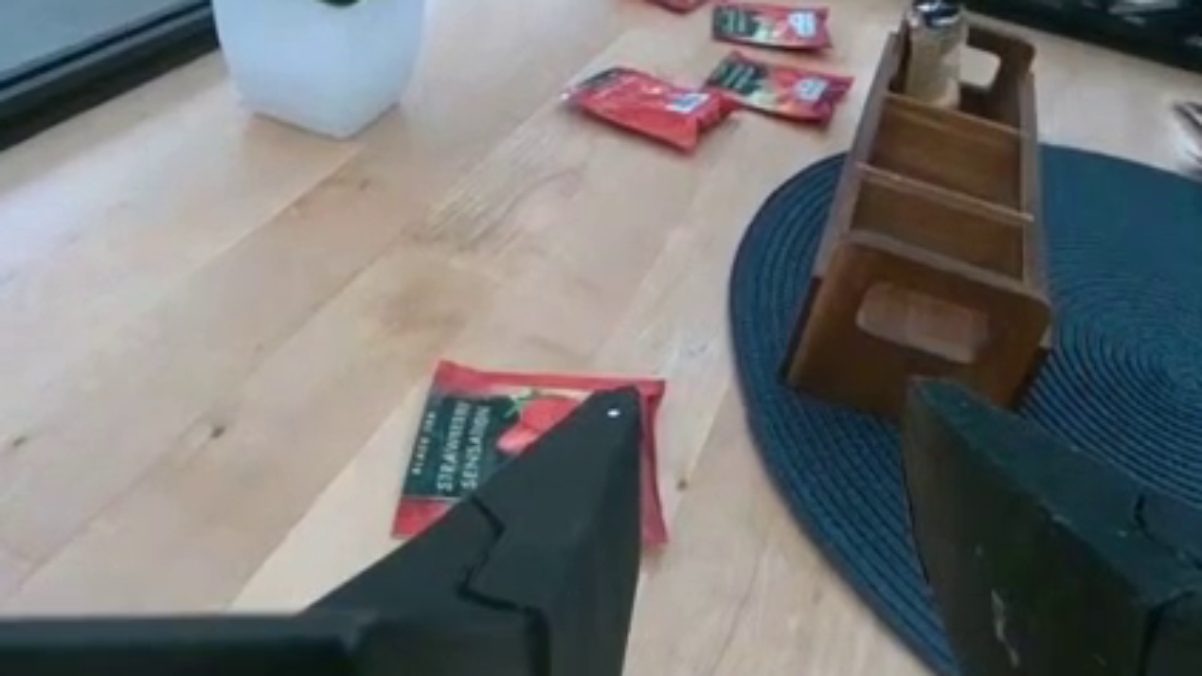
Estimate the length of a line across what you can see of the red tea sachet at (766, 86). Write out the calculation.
Real span ≈ 7.2 cm
Edge pixels: (711, 74), (835, 102)
Span in pixels = √((835 − 711)² + (102 − 74)²) = 127 px
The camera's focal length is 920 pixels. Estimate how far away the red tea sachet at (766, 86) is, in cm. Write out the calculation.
Distance from the camera = focal length × real span / span in pixels = 920 × 7.2 / 127 = 52.2 cm
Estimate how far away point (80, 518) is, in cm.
24.4
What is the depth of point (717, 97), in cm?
47.9
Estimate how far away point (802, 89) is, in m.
0.52
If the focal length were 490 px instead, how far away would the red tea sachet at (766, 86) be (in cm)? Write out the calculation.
Distance from the camera = focal length × real span / span in pixels = 490 × 7.2 / 127 = 27.8 cm
